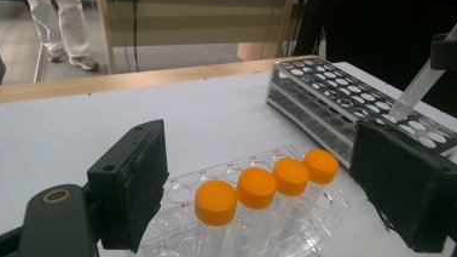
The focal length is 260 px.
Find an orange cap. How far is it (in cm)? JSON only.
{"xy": [215, 196], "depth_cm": 12.6}
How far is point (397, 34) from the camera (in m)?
1.149
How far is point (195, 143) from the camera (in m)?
0.346
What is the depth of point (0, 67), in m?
1.601
